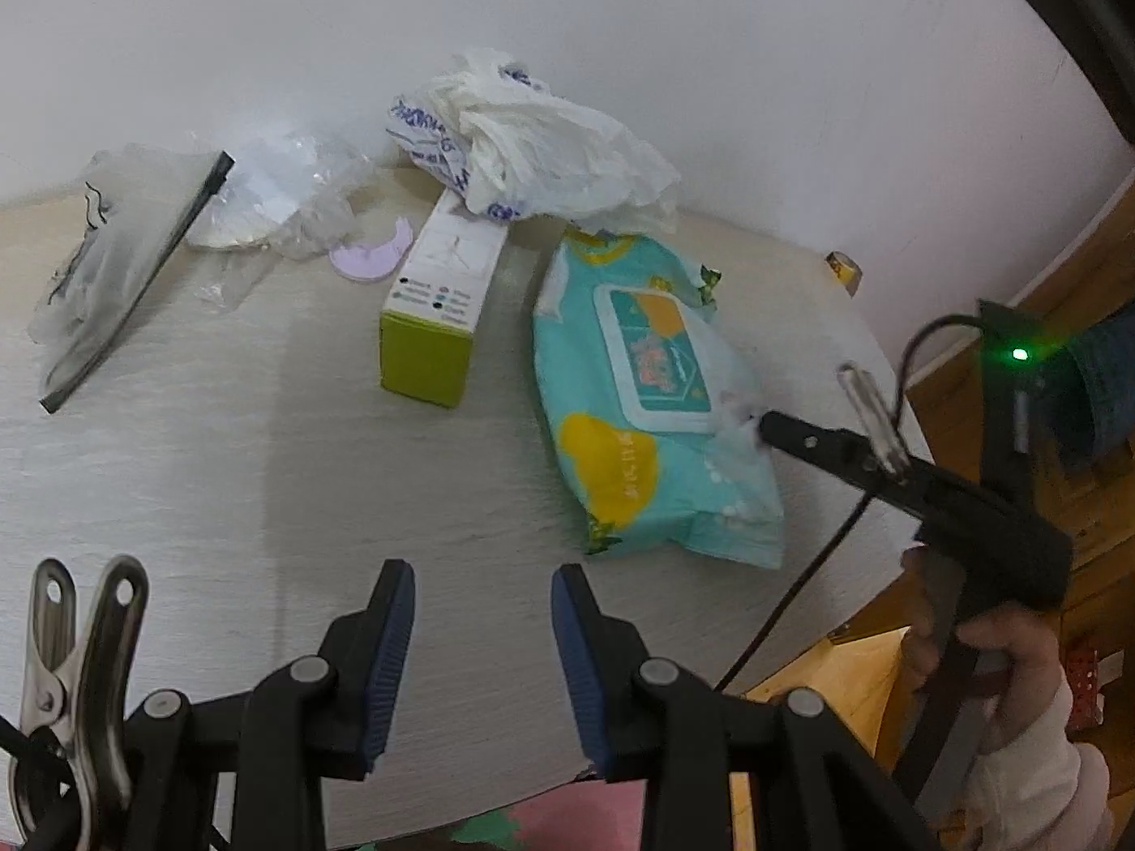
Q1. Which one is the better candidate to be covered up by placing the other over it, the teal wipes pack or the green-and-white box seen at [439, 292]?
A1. the green-and-white box

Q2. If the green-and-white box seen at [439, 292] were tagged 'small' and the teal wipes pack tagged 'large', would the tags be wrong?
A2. no

